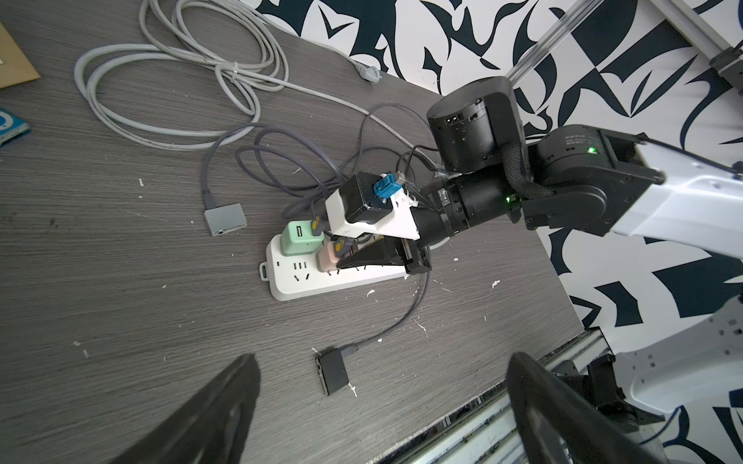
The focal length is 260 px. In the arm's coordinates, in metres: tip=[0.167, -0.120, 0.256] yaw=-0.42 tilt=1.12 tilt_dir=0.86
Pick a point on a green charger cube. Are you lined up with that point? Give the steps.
Green charger cube: at (300, 242)
Spot straight below the gripper: (262, 392)
Offset right in the image ≈ 0.000 m
Offset up in the image ≈ 0.135 m
Image right, in the arm's axes = (cos(yaw), sin(yaw)) = (cos(-0.42), sin(-0.42)) = (0.913, -0.408)
Image up, in the arm's axes = (-sin(yaw), cos(yaw)) = (0.408, 0.913)
Move = offset right × image right + offset up × image up = 0.000 × (0.913, -0.408) + 0.135 × (0.408, 0.913) = (0.055, 0.123) m
Target = tip + move = (0.167, -0.120) + (0.055, 0.123) = (0.222, 0.003) m
Length of the move = √(0.055² + 0.123²) = 0.135 m
Lined up (within 0.02 m)? 0.135 ≥ 0.02, so no
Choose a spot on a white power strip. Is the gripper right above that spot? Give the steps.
White power strip: at (292, 274)
Spot straight below the gripper: (262, 392)
Offset right in the image ≈ 0.005 m
Offset up in the image ≈ 0.114 m
Image right, in the arm's axes = (cos(yaw), sin(yaw)) = (cos(-0.42), sin(-0.42)) = (0.913, -0.408)
Image up, in the arm's axes = (-sin(yaw), cos(yaw)) = (0.408, 0.913)
Move = offset right × image right + offset up × image up = 0.005 × (0.913, -0.408) + 0.114 × (0.408, 0.913) = (0.051, 0.102) m
Target = tip + move = (0.167, -0.120) + (0.051, 0.102) = (0.218, -0.018) m
Length of the move = √(0.051² + 0.102²) = 0.114 m
Lined up (within 0.02 m)? 0.114 ≥ 0.02, so no
